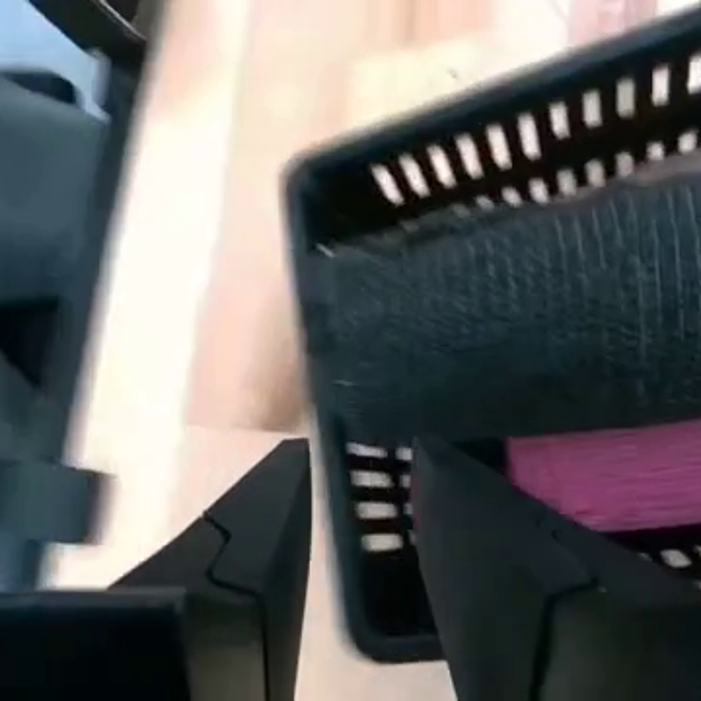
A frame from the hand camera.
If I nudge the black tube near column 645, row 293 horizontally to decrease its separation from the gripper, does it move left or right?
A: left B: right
A
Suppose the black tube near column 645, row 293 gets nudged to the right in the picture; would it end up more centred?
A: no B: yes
A
